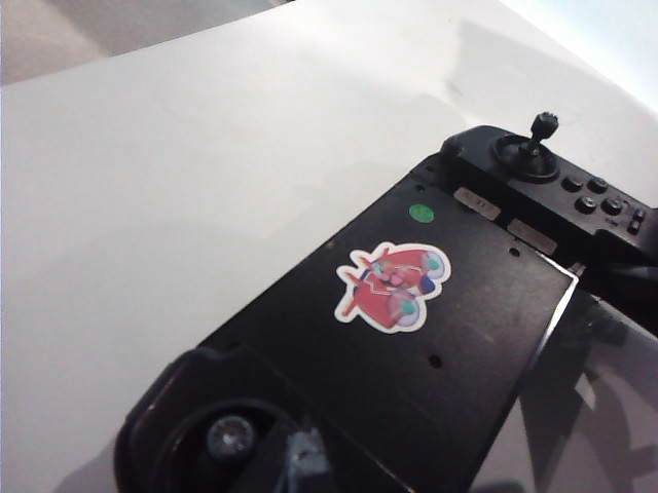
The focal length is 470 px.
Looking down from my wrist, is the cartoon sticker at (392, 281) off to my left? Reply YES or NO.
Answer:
NO.
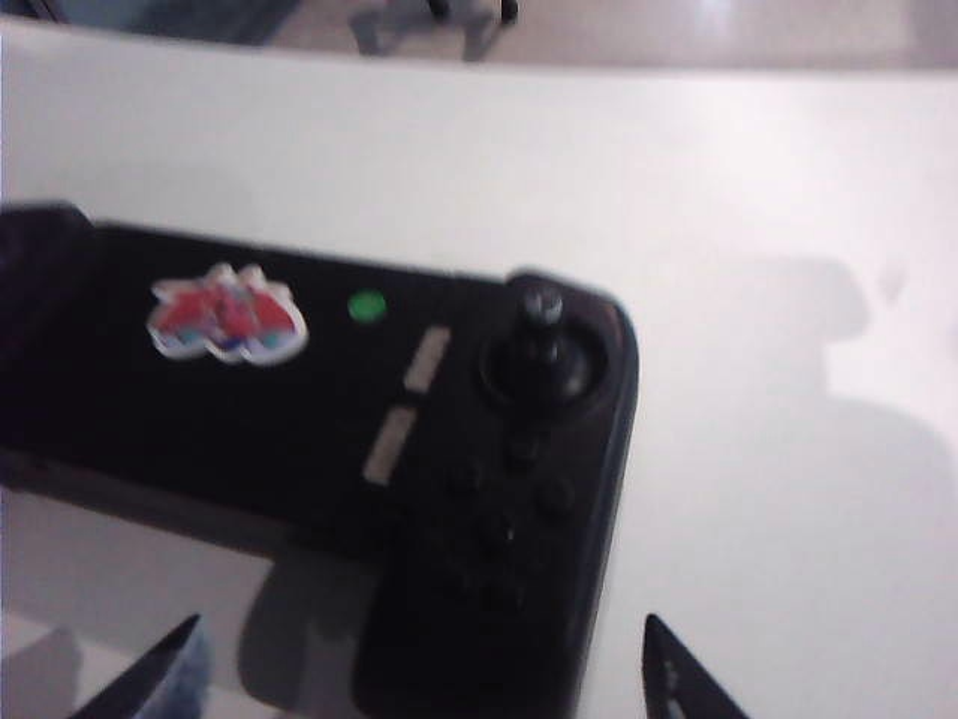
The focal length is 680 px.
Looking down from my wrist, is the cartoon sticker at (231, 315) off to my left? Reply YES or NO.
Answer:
YES.
